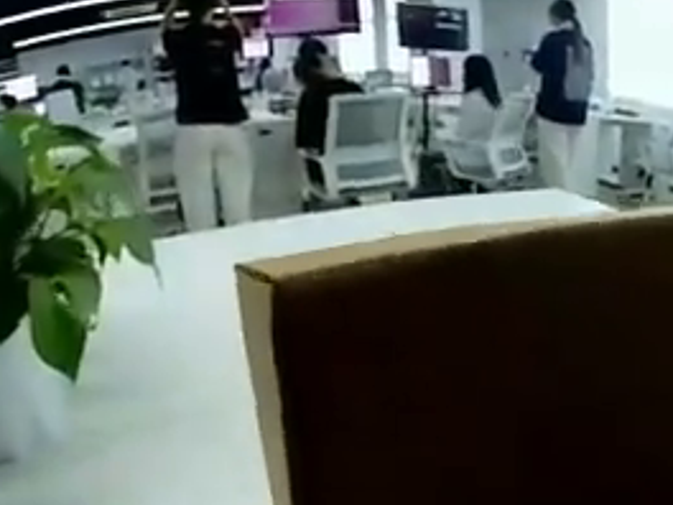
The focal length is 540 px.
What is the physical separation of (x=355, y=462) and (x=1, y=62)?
272.30 inches

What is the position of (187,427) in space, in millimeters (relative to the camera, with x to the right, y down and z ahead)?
(-132, 152, 447)

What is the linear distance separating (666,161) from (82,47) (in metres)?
6.383

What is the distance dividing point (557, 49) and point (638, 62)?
2.500m

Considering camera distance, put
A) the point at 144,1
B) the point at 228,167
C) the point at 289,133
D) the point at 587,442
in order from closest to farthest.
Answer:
the point at 587,442 → the point at 228,167 → the point at 289,133 → the point at 144,1

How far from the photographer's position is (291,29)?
3.245 meters

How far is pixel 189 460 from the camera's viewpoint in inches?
15.93

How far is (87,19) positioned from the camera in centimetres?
568.1

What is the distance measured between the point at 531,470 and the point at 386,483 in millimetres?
59

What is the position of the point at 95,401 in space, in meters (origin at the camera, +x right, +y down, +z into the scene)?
(-0.241, 0.142, 0.486)

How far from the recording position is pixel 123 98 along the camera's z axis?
5.895 metres

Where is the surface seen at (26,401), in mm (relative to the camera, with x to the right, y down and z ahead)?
(-265, 118, 395)

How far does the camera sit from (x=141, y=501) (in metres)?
0.358

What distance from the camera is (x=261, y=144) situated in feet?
9.975

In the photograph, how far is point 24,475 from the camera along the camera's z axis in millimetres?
379

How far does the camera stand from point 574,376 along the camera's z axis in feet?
0.519

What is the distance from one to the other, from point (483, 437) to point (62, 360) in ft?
0.918

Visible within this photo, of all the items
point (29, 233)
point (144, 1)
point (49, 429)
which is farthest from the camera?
point (144, 1)

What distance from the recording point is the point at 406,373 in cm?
12.7

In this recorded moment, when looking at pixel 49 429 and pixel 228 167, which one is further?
pixel 228 167

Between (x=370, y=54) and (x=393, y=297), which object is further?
(x=370, y=54)

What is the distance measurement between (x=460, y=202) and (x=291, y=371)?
3.465ft

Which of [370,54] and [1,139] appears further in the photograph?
[370,54]
